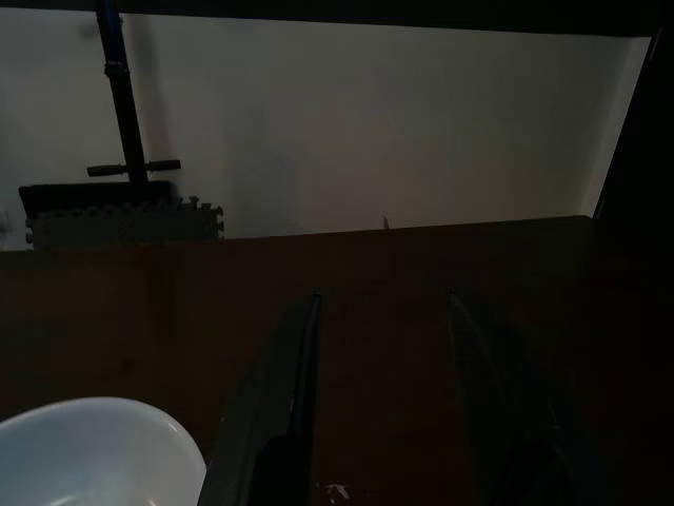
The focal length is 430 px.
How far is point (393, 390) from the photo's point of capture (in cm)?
31.9

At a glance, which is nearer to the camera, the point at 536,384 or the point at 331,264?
the point at 536,384

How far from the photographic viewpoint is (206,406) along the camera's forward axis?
0.979ft

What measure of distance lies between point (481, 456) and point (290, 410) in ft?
0.128

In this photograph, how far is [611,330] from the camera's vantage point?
40.2 cm

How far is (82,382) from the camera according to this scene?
321 mm

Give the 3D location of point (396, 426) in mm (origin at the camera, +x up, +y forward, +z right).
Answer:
(-123, 288, 39)

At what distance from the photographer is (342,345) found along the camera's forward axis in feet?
1.209

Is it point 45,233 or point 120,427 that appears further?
point 45,233

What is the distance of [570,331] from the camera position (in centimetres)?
39.8

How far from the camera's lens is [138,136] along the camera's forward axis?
1.148 meters

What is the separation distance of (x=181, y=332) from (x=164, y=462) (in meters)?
0.154

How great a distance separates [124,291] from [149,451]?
23.7 cm

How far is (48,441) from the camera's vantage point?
243mm

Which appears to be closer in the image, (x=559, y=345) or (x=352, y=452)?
(x=352, y=452)

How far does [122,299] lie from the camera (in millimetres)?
425

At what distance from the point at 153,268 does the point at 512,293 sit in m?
0.398

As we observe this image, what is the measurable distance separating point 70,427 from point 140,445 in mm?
43

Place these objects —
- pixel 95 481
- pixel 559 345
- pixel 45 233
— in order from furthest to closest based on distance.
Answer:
pixel 45 233 → pixel 559 345 → pixel 95 481

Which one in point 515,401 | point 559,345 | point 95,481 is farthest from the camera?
point 559,345

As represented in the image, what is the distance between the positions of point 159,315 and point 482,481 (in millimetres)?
379

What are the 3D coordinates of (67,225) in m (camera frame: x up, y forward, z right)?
(0.050, 1.152, -0.729)

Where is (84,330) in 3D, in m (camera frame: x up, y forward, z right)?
(-0.077, 0.380, -0.226)
